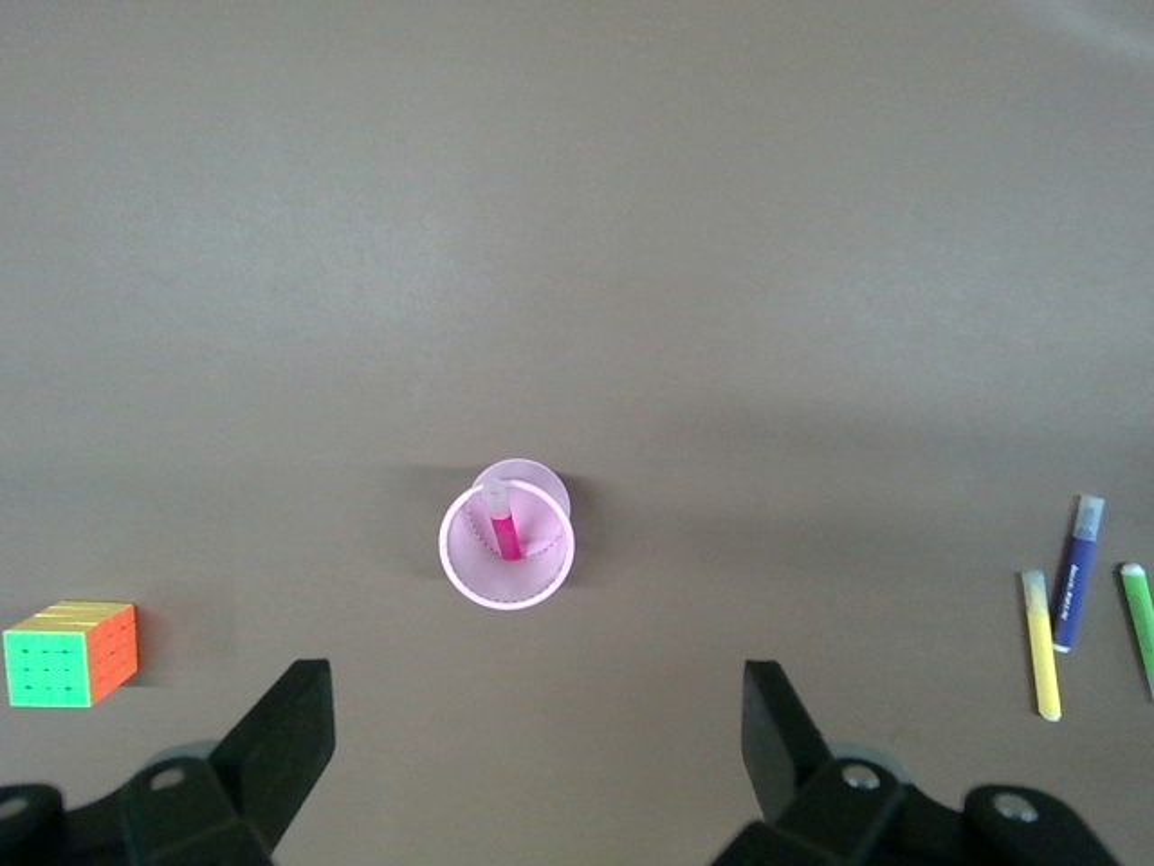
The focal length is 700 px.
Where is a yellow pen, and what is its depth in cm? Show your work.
Location: (1041, 643)
Edges: (1031, 571), (1051, 721)
Span in the image = √((1051 - 1031)² + (721 - 571)²) = 151 px
Real span ≈ 12.9 cm
Distance from the camera = focal length · real span / span in the image = 700 · 12.9 / 151 = 59.8 cm
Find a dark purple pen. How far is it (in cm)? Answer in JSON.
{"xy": [1077, 574], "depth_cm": 55.7}
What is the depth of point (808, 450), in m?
0.555
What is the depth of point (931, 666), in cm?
58.1
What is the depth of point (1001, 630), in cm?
57.7
